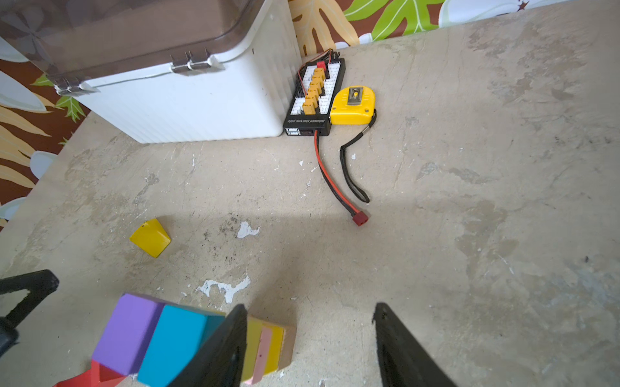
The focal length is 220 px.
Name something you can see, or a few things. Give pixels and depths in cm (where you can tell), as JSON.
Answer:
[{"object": "red-black cable", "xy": [332, 181]}, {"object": "yellow tape measure", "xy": [352, 107], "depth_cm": 29.1}, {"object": "black charging board", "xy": [313, 97], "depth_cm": 32.1}]

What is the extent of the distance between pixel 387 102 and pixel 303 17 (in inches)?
9.18

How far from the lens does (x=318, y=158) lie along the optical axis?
0.933 feet

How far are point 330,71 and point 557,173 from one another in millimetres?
298

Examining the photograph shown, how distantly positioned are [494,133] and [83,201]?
0.651 m

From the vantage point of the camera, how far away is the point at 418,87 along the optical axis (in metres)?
0.305

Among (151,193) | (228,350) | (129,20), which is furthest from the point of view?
(151,193)

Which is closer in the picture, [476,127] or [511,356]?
[511,356]

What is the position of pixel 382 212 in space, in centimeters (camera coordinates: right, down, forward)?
(8.1, 2.1, 23.9)

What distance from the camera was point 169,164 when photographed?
0.382 meters

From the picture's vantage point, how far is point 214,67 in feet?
0.760

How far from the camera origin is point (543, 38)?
0.284 meters

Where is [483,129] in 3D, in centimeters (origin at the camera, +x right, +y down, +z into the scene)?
(20.1, -6.8, 25.1)

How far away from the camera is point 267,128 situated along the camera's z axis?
314mm

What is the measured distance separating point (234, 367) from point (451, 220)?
0.719 ft

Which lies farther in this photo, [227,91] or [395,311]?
[227,91]

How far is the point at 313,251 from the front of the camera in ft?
0.791

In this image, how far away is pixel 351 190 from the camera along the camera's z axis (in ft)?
0.840
